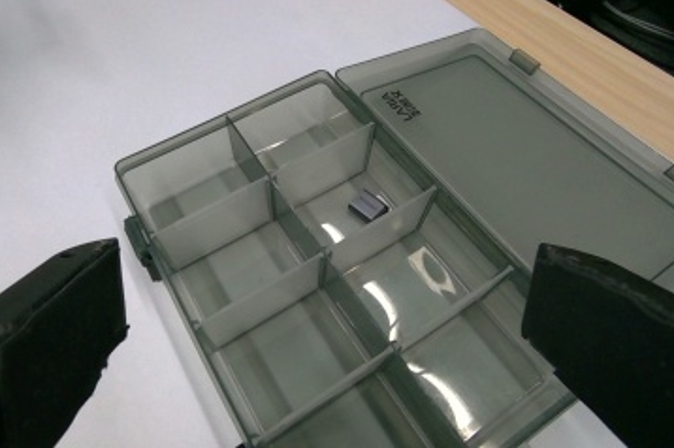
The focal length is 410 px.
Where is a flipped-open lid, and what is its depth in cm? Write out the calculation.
Position in the image: (558, 181)
Endpoints: (387, 57), (667, 267)
Size in pixels = √((667 − 387)² + (267 − 57)²) = 350 px
True size ≈ 18.8 cm
Depth = focal length × true size / size in pixels = 410 × 18.8 / 350 = 22.0 cm
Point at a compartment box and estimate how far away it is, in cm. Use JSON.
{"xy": [353, 311], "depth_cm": 18.3}
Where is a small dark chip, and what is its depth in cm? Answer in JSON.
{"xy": [366, 206], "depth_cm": 22.6}
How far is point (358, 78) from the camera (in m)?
0.250
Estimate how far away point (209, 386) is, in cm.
19.2
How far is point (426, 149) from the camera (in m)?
0.241
